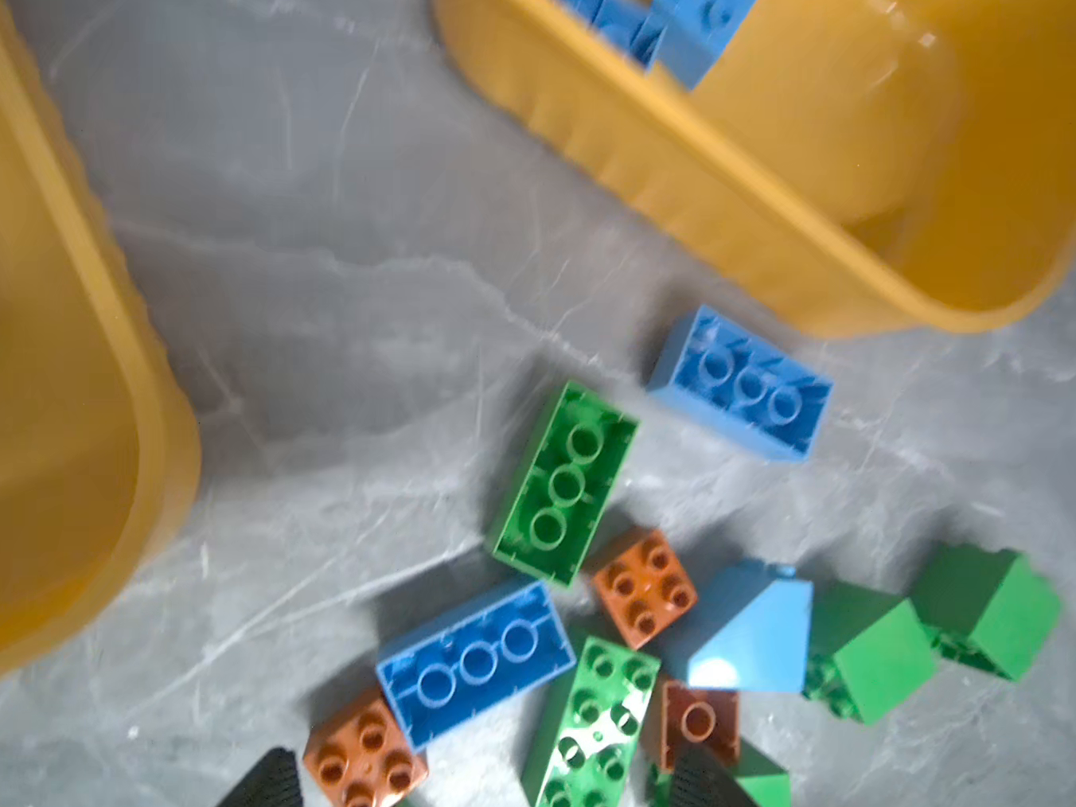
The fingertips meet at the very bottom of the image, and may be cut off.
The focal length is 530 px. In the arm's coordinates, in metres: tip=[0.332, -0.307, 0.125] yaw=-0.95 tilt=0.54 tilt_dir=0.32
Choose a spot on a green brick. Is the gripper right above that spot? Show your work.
Green brick: pixel (540, 536)
Going straight down, the gripper lands at: (441, 642)
Gap right in the picture: about 0.037 m
Gap up in the picture: about 0.033 m
Picture right, in the arm's axes = (cos(yaw), sin(yaw)) = (cos(-0.95), sin(-0.95)) = (0.582, -0.813)
Picture up, in the arm's axes = (-sin(yaw), cos(yaw)) = (0.813, 0.582)
Move = gap right * picture right + gap up * picture up = 0.037 * (0.582, -0.813) + 0.033 * (0.813, 0.582) = (0.048, -0.011) m
Target = tip + move = (0.332, -0.307) + (0.048, -0.011) = (0.380, -0.318) m
Distance to move = sqrt(0.048^2 + (-0.011)^2) = 0.049 m
Lined up (within 0.02 m)? 0.049 >= 0.02, so no
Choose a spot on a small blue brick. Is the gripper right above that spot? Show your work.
Small blue brick: pixel (493, 649)
Going straight down, the gripper lands at: (441, 642)
Gap right in the picture: about 0.018 m
Gap up in the picture: about -0.003 m
Picture right, in the arm's axes = (cos(yaw), sin(yaw)) = (cos(-0.95), sin(-0.95)) = (0.582, -0.813)
Picture up, in the arm's axes = (-sin(yaw), cos(yaw)) = (0.813, 0.582)
Move = gap right * picture right + gap up * picture up = 0.018 * (0.582, -0.813) + (-0.003) * (0.813, 0.582) = (0.008, -0.016) m
Target = tip + move = (0.332, -0.307) + (0.008, -0.016) = (0.340, -0.323) m
Distance to move = sqrt(0.008^2 + (-0.016)^2) = 0.018 m
Lined up (within 0.02 m)? 0.018 < 0.02, so yes
